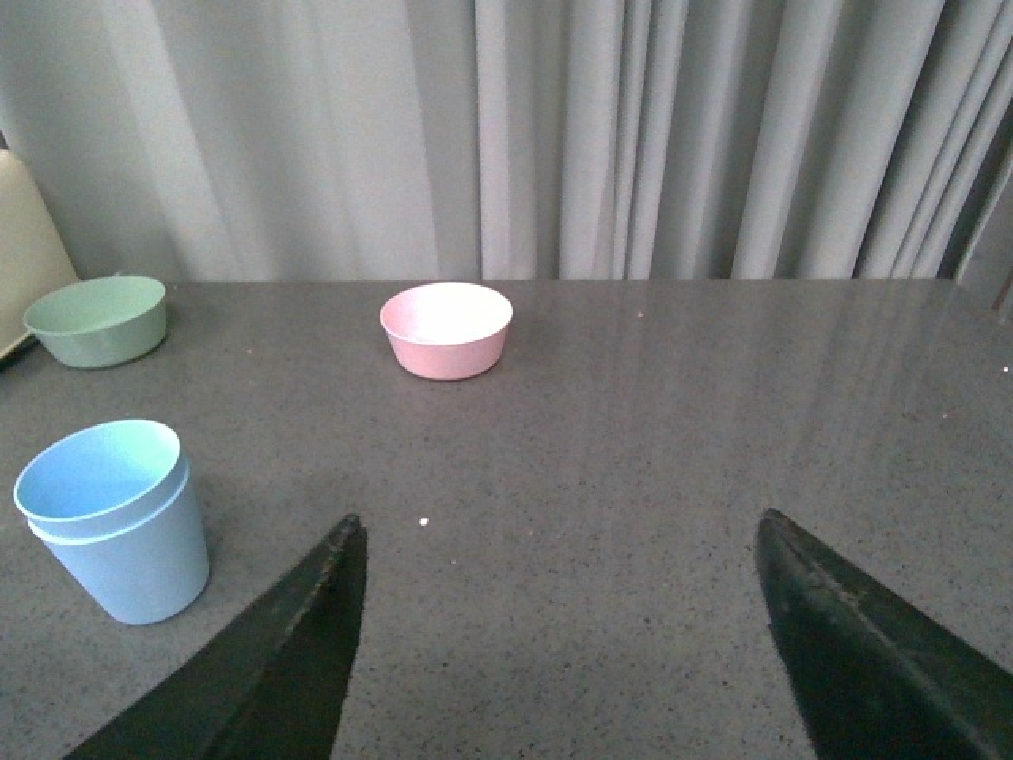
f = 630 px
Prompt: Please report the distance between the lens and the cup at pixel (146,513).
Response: around 31 centimetres

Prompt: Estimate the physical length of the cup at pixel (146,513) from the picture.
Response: around 11 centimetres

